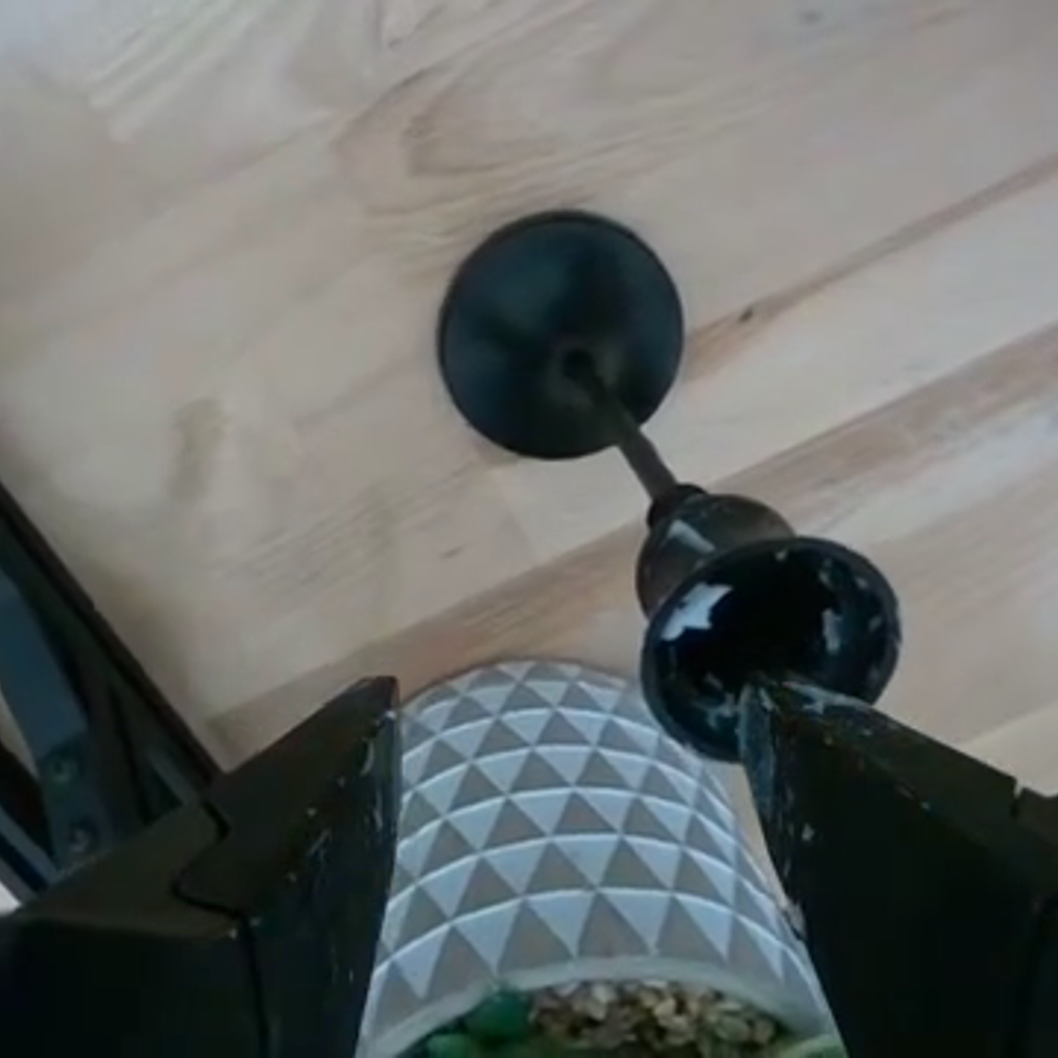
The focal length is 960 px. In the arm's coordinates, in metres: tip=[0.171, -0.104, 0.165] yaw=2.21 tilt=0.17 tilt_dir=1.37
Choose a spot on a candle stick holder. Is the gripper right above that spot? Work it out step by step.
Candle stick holder: pixel (771, 639)
Where the gripper would land: (446, 324)
Offset right in the picture: about 0.029 m
Offset up in the picture: about -0.001 m
Picture right, in the arm's axes = (cos(yaw), sin(yaw)) = (cos(2.21), sin(2.21)) = (-0.597, 0.803)
Picture up, in the arm's axes = (-sin(yaw), cos(yaw)) = (-0.803, -0.597)
Move = offset right * picture right + offset up * picture up = 0.029 * (-0.597, 0.803) + (-0.001) * (-0.803, -0.597) = (-0.017, 0.024) m
New position = tip + move = (0.171, -0.104) + (-0.017, 0.024) = (0.154, -0.080) m
Distance to move = sqrt((-0.017)^2 + 0.024^2) = 0.029 m
Lined up (within 0.02 m)? 0.029 >= 0.02, so no
